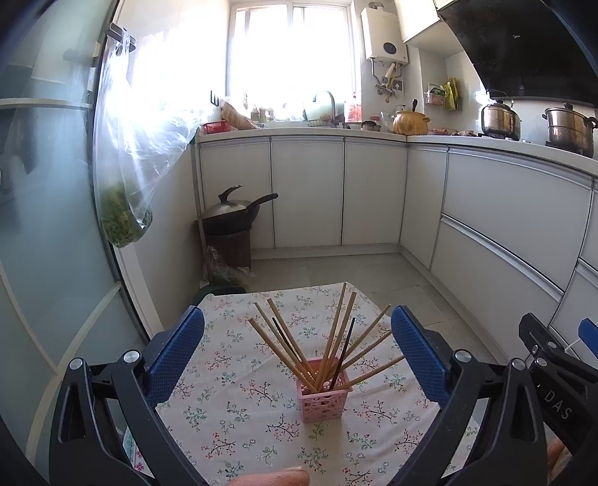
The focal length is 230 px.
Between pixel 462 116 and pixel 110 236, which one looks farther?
pixel 462 116

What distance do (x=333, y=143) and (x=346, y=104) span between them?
0.747m

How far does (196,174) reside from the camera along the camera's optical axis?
30.90 inches

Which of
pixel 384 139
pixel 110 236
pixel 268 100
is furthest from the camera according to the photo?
pixel 268 100

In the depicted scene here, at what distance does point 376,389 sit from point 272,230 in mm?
1098

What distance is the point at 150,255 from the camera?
663 mm

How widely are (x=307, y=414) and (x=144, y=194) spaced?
1.398ft

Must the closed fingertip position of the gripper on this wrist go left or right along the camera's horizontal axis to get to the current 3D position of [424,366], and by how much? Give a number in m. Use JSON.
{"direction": "right", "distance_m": 0.051}

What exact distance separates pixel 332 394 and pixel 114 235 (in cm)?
39.9

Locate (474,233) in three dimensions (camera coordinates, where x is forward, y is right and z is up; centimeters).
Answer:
(73.2, 71.1, 4.5)

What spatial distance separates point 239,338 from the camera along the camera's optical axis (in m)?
0.497

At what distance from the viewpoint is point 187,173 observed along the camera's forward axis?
101.5cm

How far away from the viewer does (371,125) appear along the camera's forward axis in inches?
49.90

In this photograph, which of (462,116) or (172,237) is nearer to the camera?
(172,237)

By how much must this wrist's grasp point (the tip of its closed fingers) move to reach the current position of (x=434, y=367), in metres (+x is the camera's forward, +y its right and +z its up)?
(-0.065, 0.051, -0.011)

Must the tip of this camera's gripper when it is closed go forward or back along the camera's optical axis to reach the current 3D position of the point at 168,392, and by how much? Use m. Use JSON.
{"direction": "back", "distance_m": 0.064}

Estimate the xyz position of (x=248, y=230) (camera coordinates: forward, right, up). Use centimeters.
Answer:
(114.5, -25.3, 7.3)

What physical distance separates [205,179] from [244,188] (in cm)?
23.5

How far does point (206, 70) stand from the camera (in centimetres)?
105.6

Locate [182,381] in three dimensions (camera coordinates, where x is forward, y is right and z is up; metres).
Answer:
(0.369, -0.239, -0.282)

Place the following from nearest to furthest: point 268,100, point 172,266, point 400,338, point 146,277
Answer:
point 400,338 → point 146,277 → point 172,266 → point 268,100

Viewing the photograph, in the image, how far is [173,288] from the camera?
82.0 centimetres

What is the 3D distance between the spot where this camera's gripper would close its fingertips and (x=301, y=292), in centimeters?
53.8

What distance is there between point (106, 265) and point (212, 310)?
31.9cm

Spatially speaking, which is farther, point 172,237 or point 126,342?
point 172,237

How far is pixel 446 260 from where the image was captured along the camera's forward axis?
93.6 cm

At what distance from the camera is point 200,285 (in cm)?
108.4
